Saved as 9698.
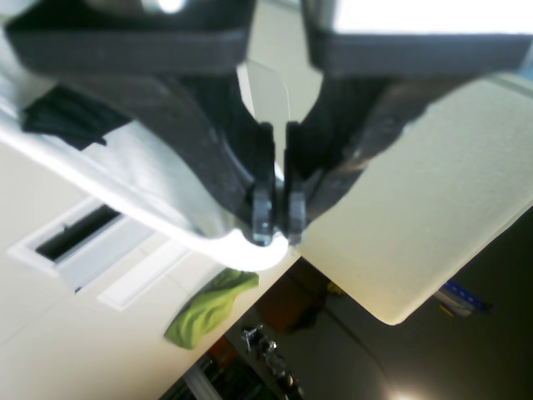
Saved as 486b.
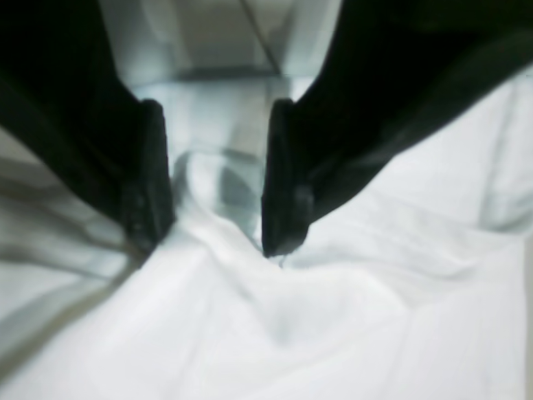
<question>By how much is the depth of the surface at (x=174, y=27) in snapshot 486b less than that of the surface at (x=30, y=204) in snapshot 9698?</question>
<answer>272 millimeters</answer>
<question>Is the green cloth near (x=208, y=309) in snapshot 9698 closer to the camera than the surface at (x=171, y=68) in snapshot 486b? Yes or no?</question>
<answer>no</answer>
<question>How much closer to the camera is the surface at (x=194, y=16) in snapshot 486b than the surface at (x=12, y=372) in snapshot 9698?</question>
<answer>392 millimeters</answer>
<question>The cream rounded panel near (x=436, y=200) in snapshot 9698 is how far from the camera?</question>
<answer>roughly 370 millimeters</answer>
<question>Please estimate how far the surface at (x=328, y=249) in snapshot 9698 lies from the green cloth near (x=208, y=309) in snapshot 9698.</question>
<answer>roughly 387 millimeters</answer>
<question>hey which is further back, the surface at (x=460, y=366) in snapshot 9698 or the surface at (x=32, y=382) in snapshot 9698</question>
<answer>the surface at (x=460, y=366) in snapshot 9698</answer>
